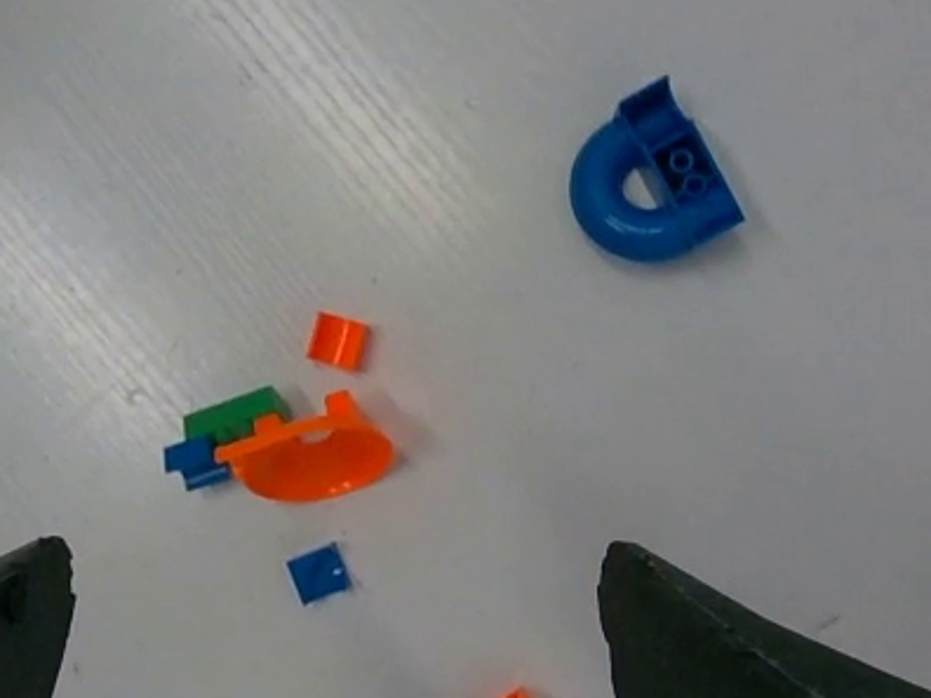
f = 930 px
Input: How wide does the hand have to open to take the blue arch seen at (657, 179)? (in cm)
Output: about 4.1 cm
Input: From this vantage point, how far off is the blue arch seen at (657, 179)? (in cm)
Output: about 26.7 cm
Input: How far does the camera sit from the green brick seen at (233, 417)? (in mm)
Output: about 294 mm
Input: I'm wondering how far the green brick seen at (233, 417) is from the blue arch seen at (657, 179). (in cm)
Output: about 14.6 cm
